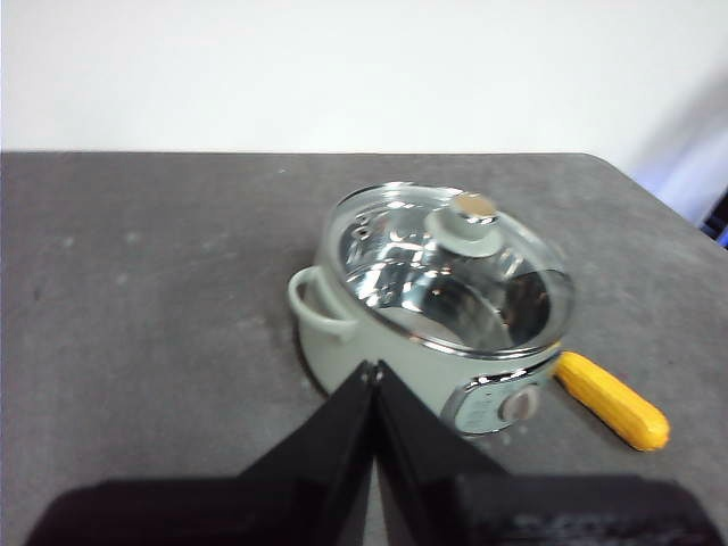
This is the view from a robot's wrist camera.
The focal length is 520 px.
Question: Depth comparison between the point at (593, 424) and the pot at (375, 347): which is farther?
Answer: The point at (593, 424)

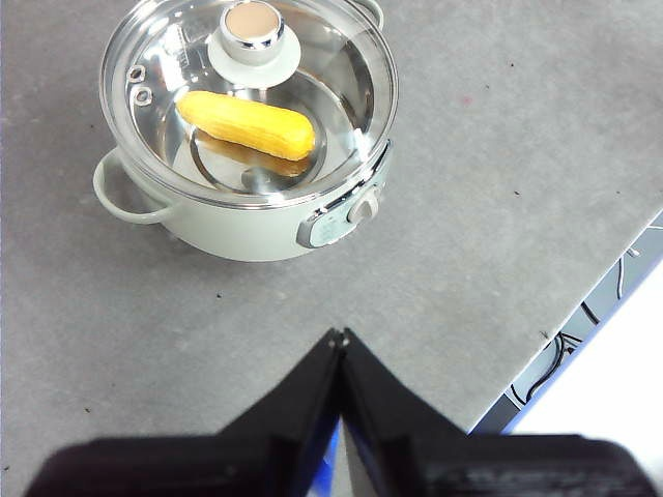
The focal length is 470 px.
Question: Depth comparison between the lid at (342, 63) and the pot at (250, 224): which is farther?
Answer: The lid

